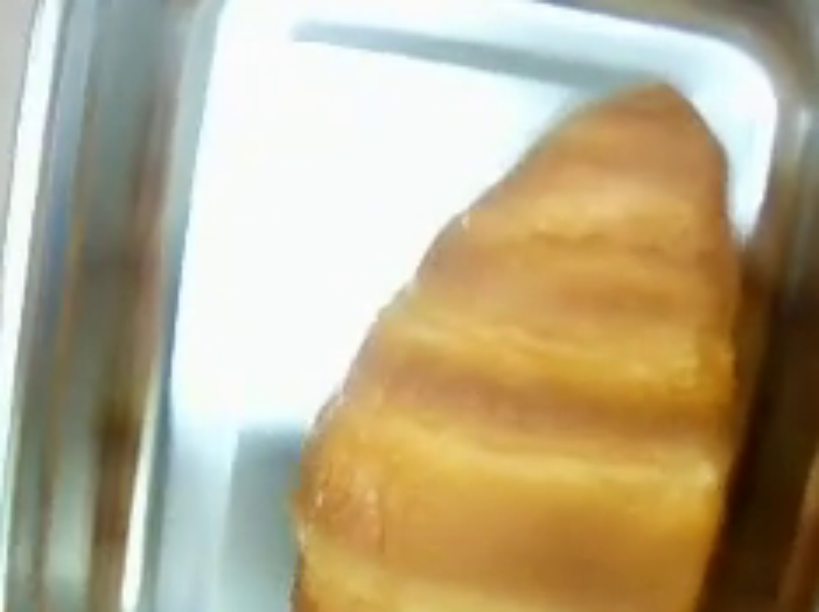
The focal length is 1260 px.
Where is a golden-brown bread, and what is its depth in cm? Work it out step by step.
Position in the image: (537, 466)
Endpoints: (350, 369), (704, 581)
Span in the image = √((704 − 350)² + (581 − 369)²) = 413 px
Physical span ≈ 6.6 cm
Depth = focal length × physical span ÷ span in the image = 1260 × 6.6 ÷ 413 = 20.1 cm
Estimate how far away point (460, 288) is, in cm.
19.4
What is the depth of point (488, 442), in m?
0.186
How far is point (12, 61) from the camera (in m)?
0.221
